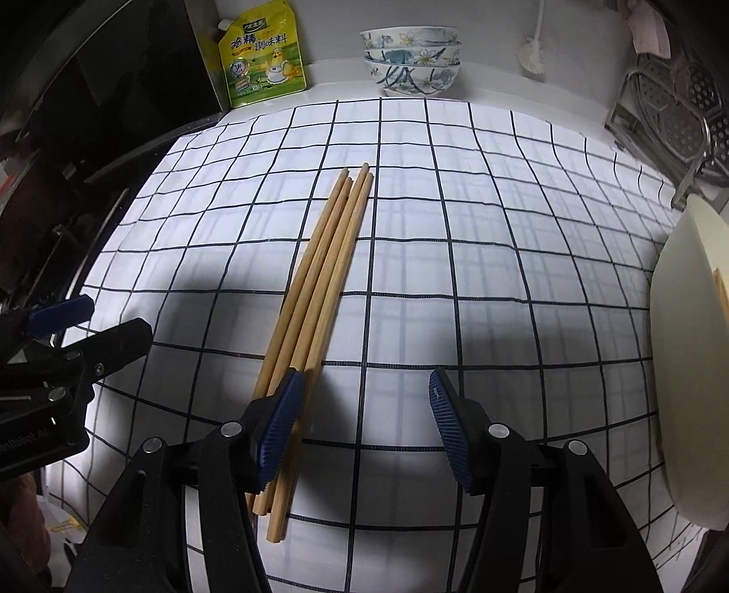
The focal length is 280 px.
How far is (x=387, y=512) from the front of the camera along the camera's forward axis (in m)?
0.100

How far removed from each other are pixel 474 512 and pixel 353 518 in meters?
0.055

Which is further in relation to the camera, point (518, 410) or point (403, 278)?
point (403, 278)

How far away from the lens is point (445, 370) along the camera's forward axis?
129mm

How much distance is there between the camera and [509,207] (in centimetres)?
17.7

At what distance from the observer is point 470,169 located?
0.650 ft

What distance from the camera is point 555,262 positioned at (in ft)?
0.504

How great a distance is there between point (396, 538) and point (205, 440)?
91 mm

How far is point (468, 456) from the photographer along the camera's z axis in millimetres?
68

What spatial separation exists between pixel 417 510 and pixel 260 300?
5.38 inches

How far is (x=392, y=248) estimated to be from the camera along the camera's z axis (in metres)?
0.164

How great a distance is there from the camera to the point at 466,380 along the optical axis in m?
0.126

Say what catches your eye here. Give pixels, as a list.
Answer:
- cream plate [683, 364]

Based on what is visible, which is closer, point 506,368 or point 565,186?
point 506,368

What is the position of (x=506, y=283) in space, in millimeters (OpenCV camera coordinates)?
(82, -16, 149)

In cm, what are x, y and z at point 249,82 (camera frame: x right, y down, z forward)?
(-17.5, -34.5, 29.0)

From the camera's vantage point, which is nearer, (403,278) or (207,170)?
(403,278)
